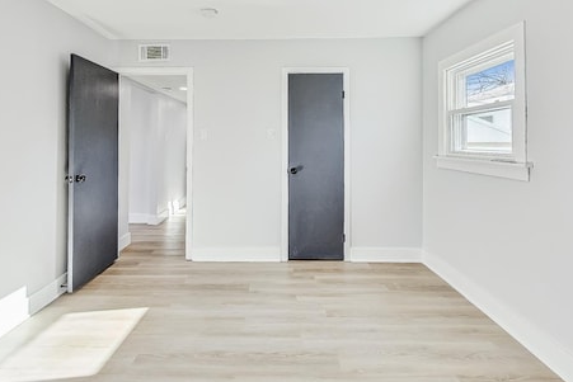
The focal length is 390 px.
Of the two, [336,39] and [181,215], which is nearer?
[336,39]

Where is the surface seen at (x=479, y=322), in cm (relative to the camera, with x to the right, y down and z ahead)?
(131, 90, 281)

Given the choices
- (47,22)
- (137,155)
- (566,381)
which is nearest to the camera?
(566,381)

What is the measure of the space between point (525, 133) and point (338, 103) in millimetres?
1964

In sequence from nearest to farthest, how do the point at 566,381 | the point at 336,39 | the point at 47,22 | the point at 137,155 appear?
the point at 566,381 → the point at 47,22 → the point at 336,39 → the point at 137,155

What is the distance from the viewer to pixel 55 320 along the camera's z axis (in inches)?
107

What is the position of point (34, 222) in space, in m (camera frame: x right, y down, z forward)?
(-1.87, 0.23, 2.83)

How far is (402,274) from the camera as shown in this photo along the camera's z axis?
3.82 metres

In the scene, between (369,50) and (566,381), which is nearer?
(566,381)

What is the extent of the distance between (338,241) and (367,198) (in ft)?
1.81

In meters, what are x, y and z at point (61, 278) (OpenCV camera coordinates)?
(-1.86, 0.72, 3.18)

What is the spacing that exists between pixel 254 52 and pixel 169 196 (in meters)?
3.81

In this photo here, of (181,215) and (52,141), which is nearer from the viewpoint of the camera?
(52,141)

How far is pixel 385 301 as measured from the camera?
3167 mm

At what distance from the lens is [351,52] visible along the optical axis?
4.07 m

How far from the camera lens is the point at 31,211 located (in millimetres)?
2770

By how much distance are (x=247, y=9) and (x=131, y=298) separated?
252 centimetres

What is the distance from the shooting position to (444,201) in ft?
12.1

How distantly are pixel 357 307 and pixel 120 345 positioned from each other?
5.51 ft

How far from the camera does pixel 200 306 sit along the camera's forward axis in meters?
3.01

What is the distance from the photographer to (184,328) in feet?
8.66

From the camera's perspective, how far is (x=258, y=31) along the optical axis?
3.72 m

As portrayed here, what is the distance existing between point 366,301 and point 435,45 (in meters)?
2.48
